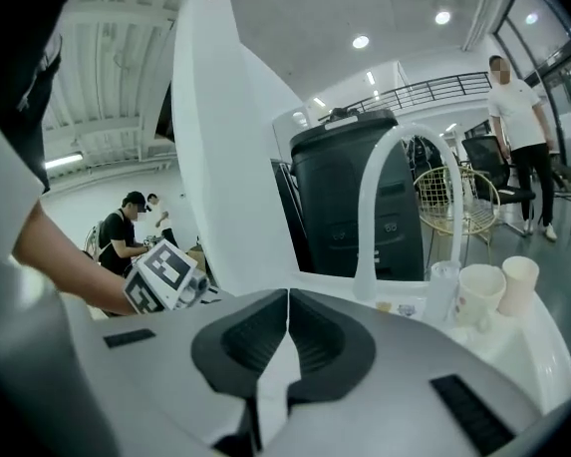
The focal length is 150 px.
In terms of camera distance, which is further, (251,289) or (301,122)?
(301,122)

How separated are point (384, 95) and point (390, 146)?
6.217 m

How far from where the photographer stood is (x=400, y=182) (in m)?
0.507

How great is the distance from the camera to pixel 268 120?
177.0cm

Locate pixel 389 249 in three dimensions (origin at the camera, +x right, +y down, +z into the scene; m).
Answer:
(0.457, 0.102, 0.586)

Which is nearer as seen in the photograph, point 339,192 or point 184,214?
point 339,192

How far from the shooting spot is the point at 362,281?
5.65 inches

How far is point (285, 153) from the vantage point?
1.925 meters

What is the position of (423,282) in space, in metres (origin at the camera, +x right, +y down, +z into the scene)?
(0.332, 0.140, 0.280)

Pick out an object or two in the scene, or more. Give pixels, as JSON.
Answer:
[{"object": "clear glass", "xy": [440, 284]}]

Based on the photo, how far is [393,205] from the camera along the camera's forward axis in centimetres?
53.6

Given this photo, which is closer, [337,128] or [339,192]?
[337,128]

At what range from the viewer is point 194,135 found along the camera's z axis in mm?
333

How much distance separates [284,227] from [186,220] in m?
3.502

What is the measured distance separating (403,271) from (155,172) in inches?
166.81

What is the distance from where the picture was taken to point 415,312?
0.247 metres

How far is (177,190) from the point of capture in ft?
9.959

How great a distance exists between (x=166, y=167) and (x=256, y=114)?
3.646m
